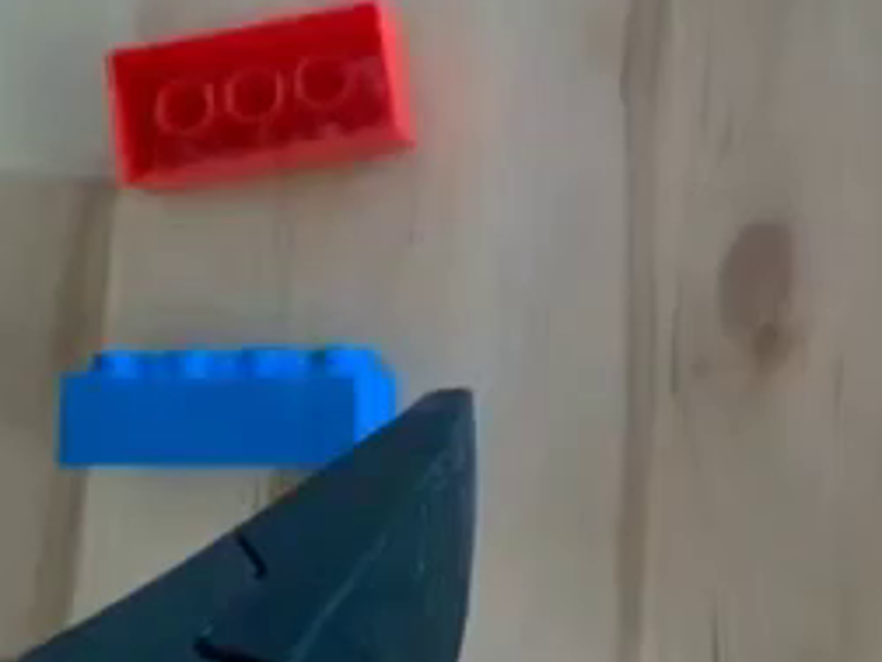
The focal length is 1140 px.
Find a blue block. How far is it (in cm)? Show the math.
Pixel: (218, 411)
Opposite edges: (229, 348), (229, 467)
Size in the image = 467 - 348 = 119 px
Actual size ≈ 2.4 cm
Distance from the camera = focal length × actual size / size in the image = 1140 × 2.4 / 119 = 23.0 cm
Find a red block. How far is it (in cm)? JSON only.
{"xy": [260, 96], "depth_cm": 25.0}
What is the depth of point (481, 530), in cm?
25.9
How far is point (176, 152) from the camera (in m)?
0.250
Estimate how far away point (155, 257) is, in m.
0.270
